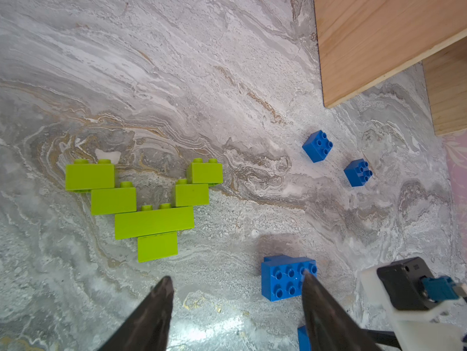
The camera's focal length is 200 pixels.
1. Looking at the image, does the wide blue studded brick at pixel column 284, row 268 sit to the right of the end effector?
yes
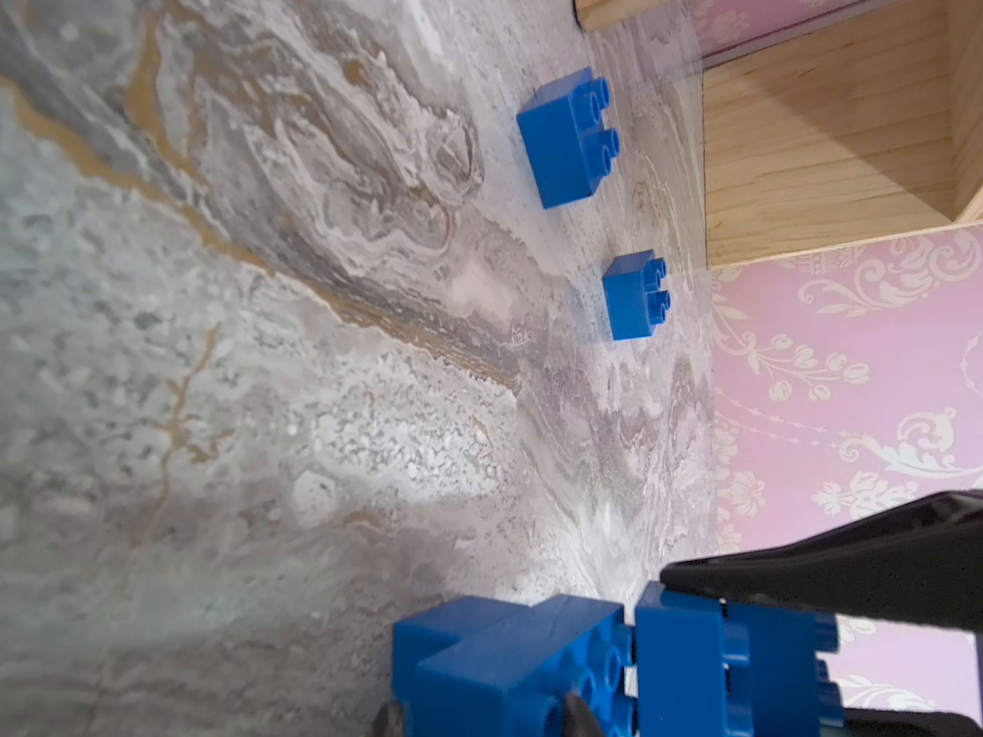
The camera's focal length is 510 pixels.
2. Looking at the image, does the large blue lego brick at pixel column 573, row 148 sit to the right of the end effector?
yes
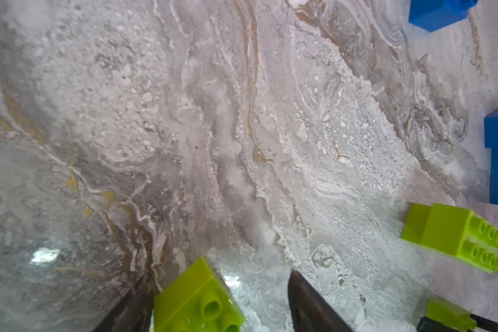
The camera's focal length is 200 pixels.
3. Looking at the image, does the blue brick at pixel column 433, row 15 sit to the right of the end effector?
yes
